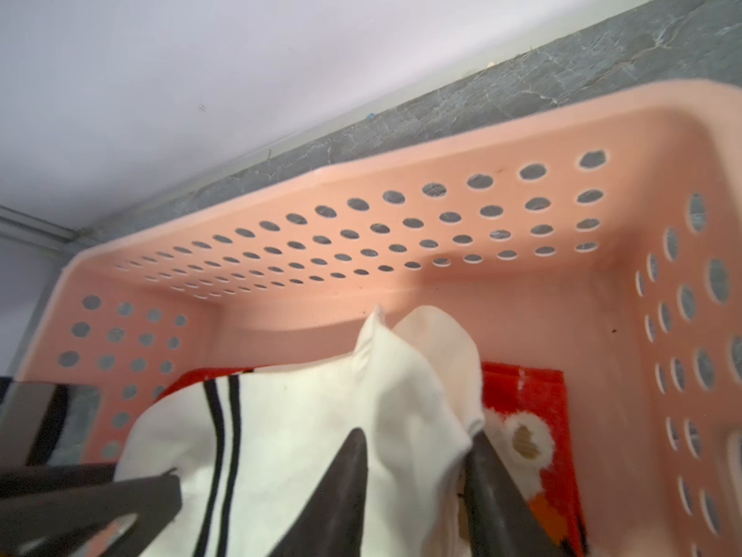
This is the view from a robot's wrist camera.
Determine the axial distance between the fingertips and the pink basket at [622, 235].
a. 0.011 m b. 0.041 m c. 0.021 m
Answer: b
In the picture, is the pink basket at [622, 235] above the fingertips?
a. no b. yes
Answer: b
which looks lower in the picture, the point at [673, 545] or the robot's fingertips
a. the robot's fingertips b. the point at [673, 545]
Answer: b
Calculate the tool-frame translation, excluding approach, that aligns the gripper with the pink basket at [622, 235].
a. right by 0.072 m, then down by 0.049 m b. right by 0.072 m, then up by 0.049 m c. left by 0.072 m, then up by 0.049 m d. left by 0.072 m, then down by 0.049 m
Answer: b
